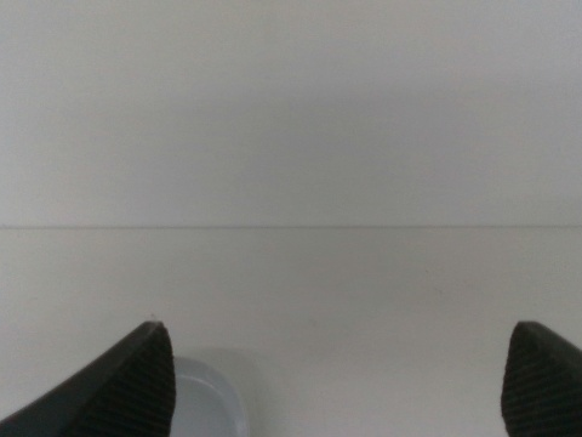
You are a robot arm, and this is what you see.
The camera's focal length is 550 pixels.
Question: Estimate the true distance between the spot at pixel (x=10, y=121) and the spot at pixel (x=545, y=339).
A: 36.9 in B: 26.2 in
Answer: B

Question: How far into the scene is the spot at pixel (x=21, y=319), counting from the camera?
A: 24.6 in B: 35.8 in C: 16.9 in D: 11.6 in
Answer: A

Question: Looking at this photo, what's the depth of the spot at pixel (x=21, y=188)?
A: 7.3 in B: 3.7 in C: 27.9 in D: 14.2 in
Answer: C

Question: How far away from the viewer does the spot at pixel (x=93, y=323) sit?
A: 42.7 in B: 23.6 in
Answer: B

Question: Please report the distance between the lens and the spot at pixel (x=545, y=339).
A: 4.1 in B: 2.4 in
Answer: A

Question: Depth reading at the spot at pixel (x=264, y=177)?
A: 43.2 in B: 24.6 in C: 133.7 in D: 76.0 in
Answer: B

